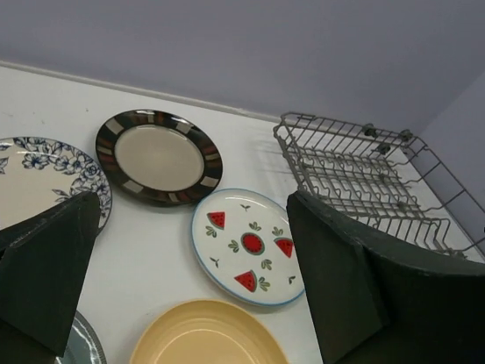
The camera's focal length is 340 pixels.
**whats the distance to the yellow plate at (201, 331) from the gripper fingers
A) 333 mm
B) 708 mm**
A) 333 mm

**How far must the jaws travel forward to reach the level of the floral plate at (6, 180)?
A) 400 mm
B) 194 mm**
B) 194 mm

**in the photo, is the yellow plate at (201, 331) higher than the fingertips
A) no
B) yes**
A) no

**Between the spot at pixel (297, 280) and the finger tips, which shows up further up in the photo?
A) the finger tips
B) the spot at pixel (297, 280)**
A) the finger tips

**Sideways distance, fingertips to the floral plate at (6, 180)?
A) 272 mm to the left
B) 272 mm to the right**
A) 272 mm to the left

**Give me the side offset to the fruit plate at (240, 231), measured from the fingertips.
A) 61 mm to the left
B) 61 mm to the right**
B) 61 mm to the right

